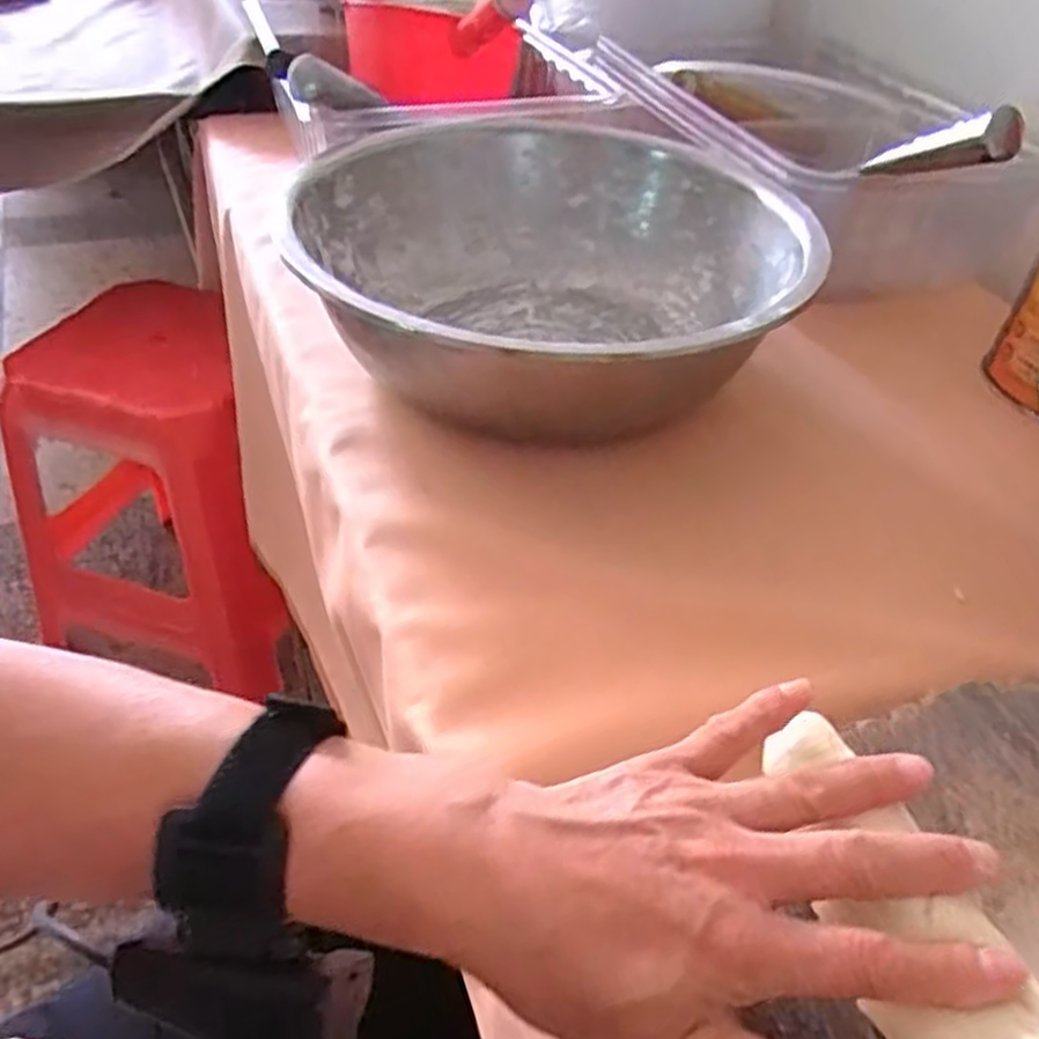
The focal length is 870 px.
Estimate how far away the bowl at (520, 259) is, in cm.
59.5
